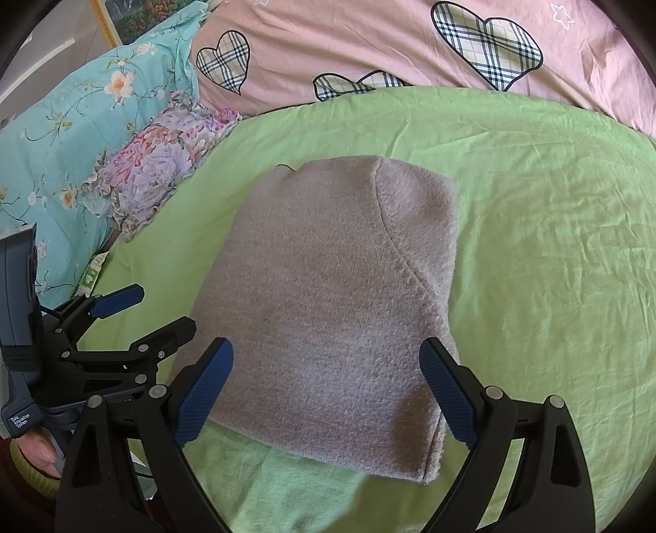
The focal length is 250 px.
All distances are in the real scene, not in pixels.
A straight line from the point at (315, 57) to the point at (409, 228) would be 0.448 m long.
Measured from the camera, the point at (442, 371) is 0.084 m away.
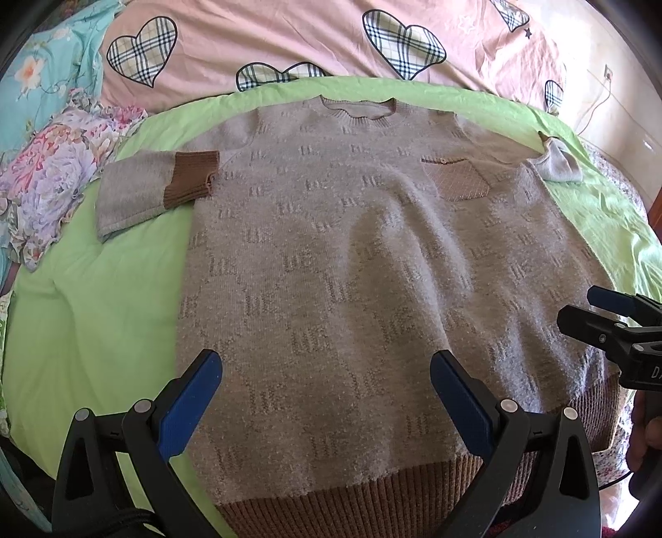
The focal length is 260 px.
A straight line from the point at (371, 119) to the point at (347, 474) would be 0.464 m long.
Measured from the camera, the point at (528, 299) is 0.175 m away.
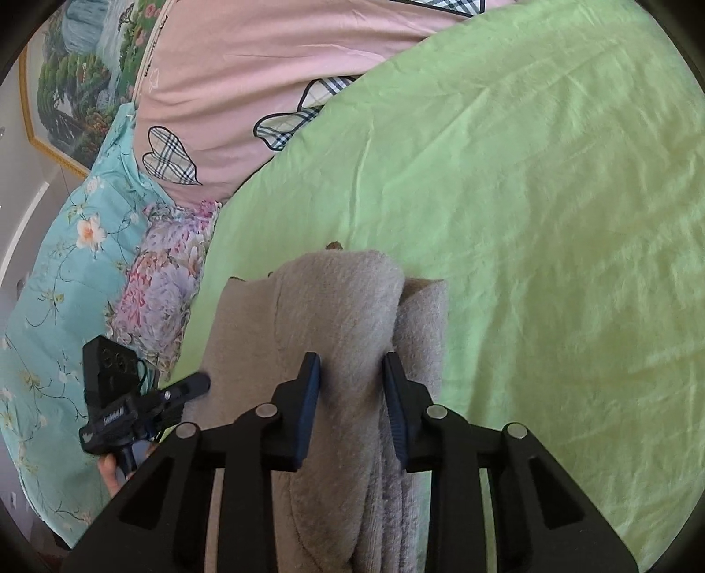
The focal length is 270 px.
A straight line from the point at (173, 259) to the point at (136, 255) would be 0.137 m long.
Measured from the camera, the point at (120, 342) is 0.492 m away.
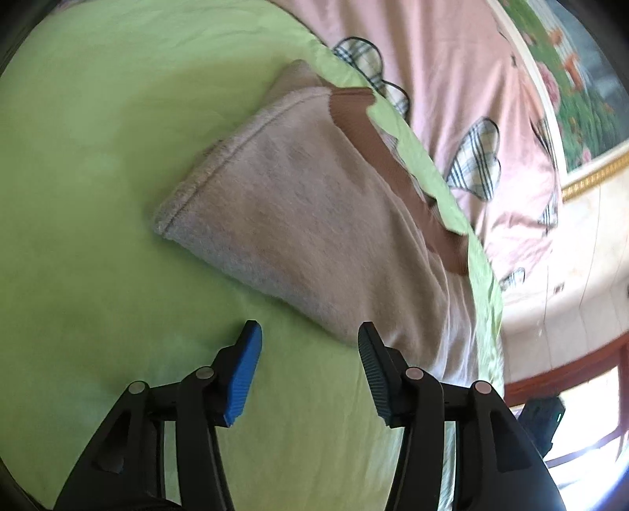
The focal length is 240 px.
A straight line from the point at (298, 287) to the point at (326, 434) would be 0.091 m long.
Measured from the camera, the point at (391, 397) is 0.069 m away.
